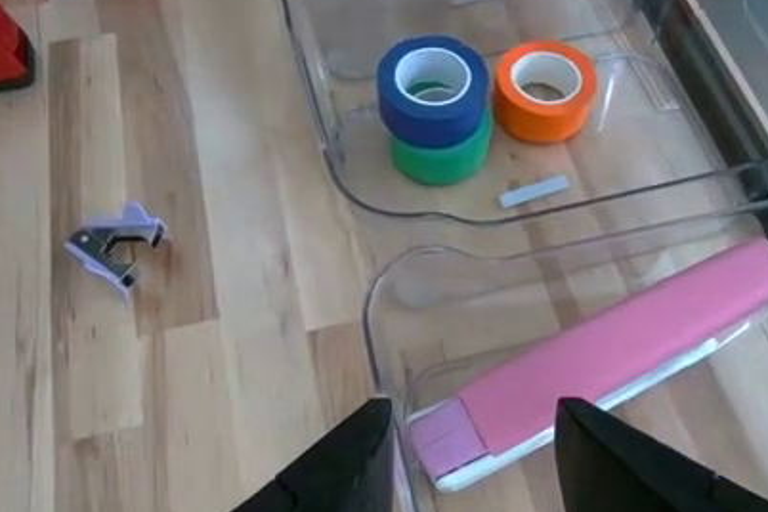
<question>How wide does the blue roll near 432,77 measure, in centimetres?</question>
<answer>6.0 centimetres, roughly.</answer>
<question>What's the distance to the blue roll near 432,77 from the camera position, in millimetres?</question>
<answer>Approximately 357 millimetres.</answer>
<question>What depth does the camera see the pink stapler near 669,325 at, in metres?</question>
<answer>I'd estimate 0.258 metres.</answer>
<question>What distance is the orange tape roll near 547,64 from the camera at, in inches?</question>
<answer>Close to 15.2 inches.</answer>
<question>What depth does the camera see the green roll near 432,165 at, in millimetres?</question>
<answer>359 millimetres, roughly.</answer>
